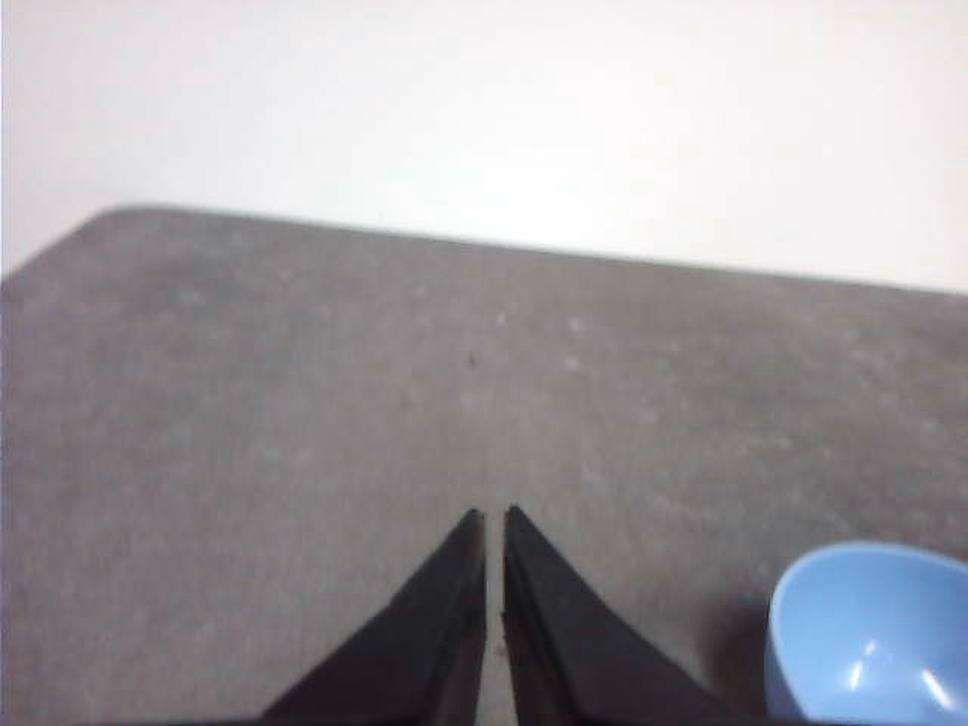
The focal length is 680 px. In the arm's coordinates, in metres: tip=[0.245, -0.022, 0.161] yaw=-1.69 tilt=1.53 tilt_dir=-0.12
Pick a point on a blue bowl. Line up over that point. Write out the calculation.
Blue bowl: at (868, 616)
Going straight down, the gripper lands: below the picture
Error right in the picture ≈ 0.165 m
Error up in the picture ≈ 0.119 m
Picture right, in the arm's axes = (cos(yaw), sin(yaw)) = (cos(-1.69), sin(-1.69)) = (-0.119, -0.993)
Picture up, in the arm's axes = (-sin(yaw), cos(yaw)) = (0.993, -0.119)
Move = error right × picture right + error up × picture up = 0.165 × (-0.119, -0.993) + 0.119 × (0.993, -0.119) = (0.099, -0.178) m
New position = tip + move = (0.245, -0.022) + (0.099, -0.178) = (0.344, -0.200) m
Distance to move = √(0.099² + (-0.178)²) = 0.204 m
Already lined up (within 0.02 m)? 0.204 ≥ 0.02, so no
